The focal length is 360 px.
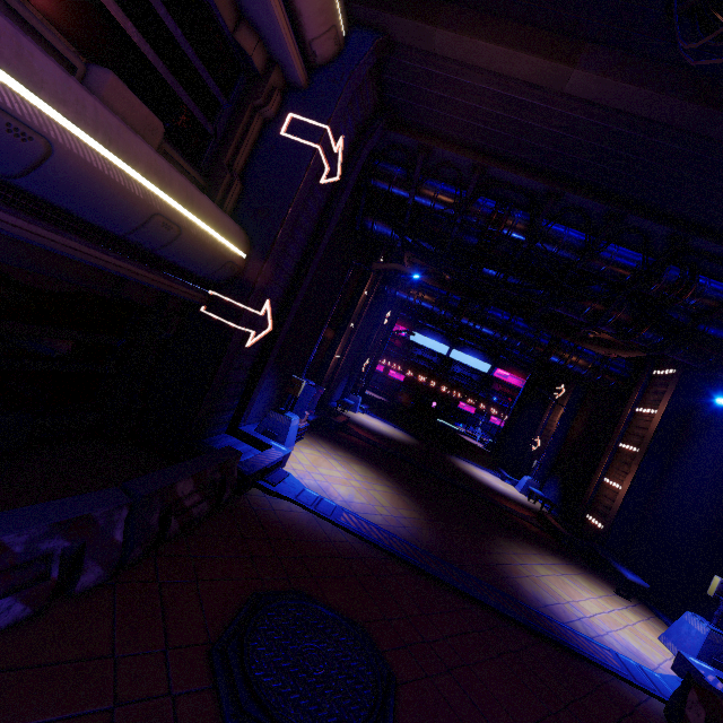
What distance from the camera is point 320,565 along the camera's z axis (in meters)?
5.91

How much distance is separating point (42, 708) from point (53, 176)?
4542 millimetres

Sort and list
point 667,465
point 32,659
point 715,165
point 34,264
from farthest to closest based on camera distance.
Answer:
point 667,465, point 715,165, point 34,264, point 32,659

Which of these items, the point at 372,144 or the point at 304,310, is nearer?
the point at 372,144

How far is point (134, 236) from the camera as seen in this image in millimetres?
4836

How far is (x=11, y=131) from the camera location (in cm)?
307

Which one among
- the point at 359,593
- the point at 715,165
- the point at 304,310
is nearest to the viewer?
the point at 359,593

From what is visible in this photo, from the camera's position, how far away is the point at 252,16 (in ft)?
19.3

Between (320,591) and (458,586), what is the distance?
10.6 ft

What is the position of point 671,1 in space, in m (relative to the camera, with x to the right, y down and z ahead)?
(5.23, -6.07, 6.09)

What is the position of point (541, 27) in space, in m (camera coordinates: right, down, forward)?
(3.13, -5.80, 6.28)

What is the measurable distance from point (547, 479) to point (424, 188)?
766 inches

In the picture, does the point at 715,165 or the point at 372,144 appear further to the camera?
the point at 372,144

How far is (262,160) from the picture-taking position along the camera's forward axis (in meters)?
7.18

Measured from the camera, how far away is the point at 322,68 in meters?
7.11

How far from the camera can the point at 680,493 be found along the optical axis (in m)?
12.5

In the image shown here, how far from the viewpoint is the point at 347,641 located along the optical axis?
14.7 ft

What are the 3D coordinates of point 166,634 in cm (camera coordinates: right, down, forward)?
(-197, 276, 366)

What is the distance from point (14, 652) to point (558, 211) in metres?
12.0

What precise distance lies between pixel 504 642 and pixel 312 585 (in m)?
3.53

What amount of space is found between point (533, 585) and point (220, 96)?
12500 mm

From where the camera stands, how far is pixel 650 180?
7.64 meters

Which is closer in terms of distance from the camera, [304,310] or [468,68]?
[468,68]
